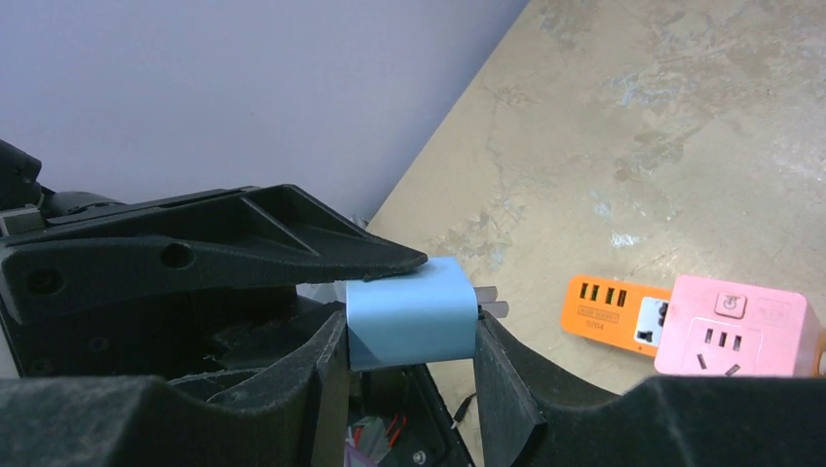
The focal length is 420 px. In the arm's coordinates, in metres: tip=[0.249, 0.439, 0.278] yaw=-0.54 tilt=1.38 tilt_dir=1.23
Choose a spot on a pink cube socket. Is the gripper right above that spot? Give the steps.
Pink cube socket: pixel (741, 330)
Going straight down, the gripper lands at: (672, 389)
Error right in the picture ≈ 0.066 m
Error up in the picture ≈ 0.013 m
Picture right, in the arm's axes = (cos(yaw), sin(yaw)) = (cos(-0.54), sin(-0.54)) = (0.858, -0.514)
Picture up, in the arm's axes = (-sin(yaw), cos(yaw)) = (0.514, 0.858)
Move = error right × picture right + error up × picture up = 0.066 × (0.858, -0.514) + 0.013 × (0.514, 0.858) = (0.063, -0.023) m
Target = tip + move = (0.249, 0.439) + (0.063, -0.023) = (0.312, 0.416) m
Distance to move = √(0.063² + (-0.023)²) = 0.067 m
Lined up (within 0.02 m)? 0.067 ≥ 0.02, so no
